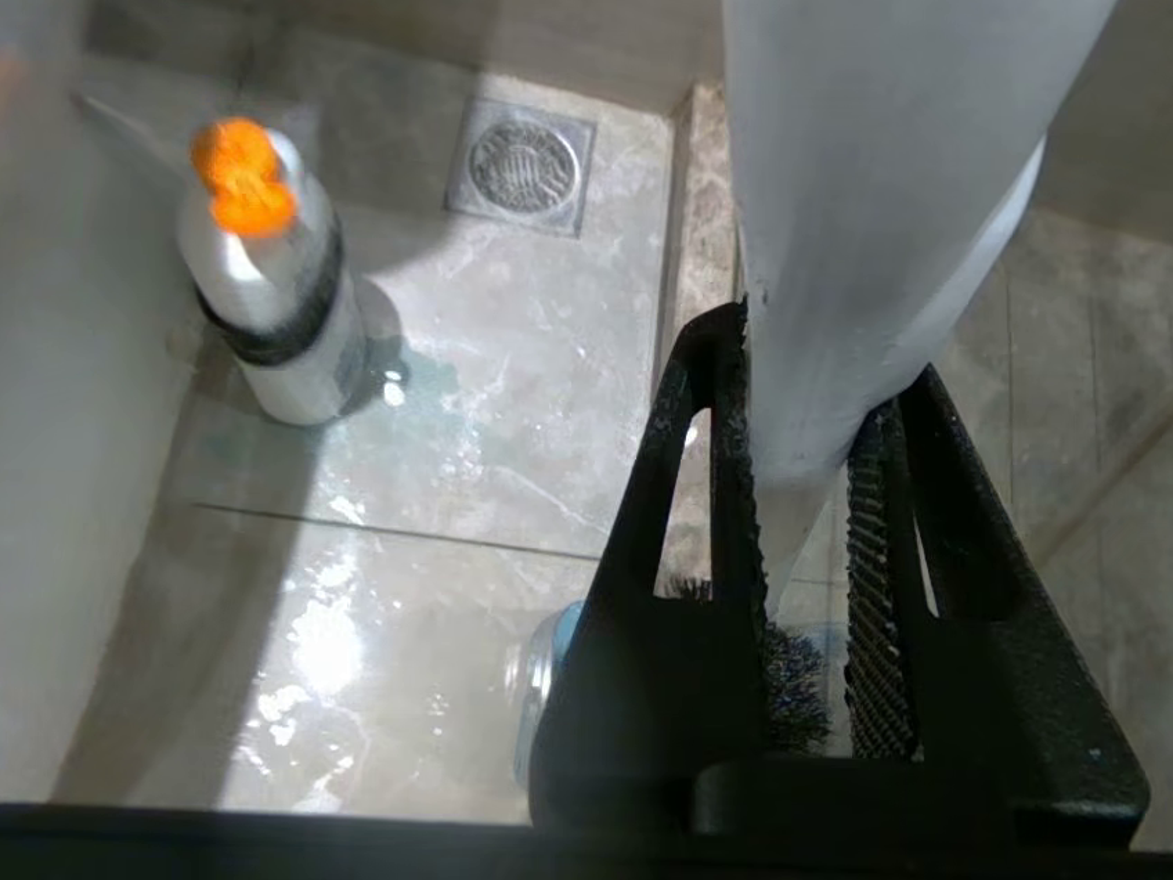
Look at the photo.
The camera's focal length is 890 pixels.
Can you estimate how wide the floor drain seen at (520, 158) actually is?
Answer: About 9.8 cm
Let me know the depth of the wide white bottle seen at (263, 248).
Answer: About 37.9 cm
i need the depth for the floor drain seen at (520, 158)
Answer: About 69.0 cm
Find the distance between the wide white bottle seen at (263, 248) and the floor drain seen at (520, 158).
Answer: About 33.5 cm
